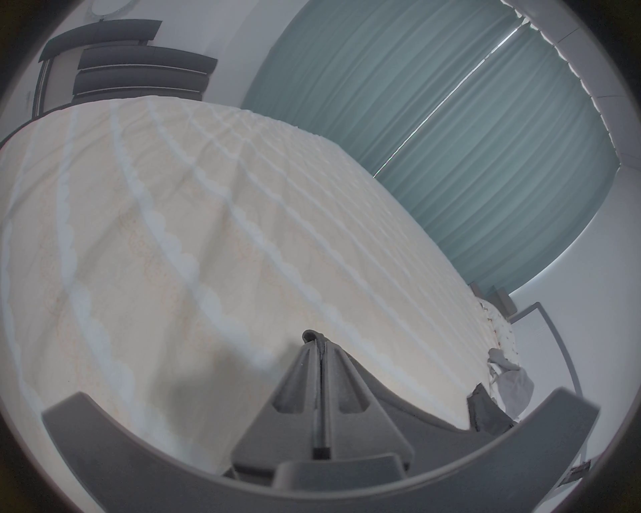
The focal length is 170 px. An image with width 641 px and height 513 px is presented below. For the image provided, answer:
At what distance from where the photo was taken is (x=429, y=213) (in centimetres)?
116.6

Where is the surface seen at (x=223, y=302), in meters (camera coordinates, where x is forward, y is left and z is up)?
(0.115, 0.071, -0.034)

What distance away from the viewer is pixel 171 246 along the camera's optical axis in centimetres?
10.9

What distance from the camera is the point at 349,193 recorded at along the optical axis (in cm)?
44.5

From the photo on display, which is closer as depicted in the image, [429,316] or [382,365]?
[382,365]

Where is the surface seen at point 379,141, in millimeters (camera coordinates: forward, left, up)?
(1116, -442, 861)

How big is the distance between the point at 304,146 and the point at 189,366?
0.61m

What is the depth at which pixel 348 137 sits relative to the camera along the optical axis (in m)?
1.20

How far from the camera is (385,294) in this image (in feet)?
0.82

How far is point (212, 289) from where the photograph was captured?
115 mm

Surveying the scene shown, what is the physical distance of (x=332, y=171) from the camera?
50.1 centimetres

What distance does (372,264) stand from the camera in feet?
0.92

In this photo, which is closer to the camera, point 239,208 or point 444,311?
point 239,208

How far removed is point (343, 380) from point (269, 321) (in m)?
0.08

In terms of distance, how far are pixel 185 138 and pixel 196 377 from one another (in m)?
0.31

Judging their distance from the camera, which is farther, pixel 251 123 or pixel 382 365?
pixel 251 123

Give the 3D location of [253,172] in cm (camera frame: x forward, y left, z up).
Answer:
(24.1, 10.2, 12.9)

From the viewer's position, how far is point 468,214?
1.00 m

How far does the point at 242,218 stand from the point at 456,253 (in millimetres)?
1538

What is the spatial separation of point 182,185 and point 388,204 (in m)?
0.73

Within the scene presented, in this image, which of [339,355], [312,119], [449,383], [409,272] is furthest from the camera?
[312,119]

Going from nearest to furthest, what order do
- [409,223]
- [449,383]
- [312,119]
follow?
[449,383]
[409,223]
[312,119]

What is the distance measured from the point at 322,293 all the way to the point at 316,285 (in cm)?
1.0
